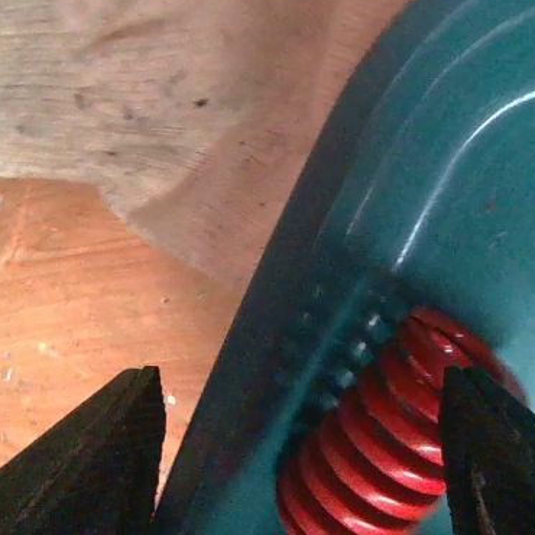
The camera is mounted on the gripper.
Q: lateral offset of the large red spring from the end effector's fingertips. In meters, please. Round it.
right: 0.01 m

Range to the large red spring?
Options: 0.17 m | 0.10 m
0.10 m

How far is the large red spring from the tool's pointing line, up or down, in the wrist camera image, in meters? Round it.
down: 0.02 m

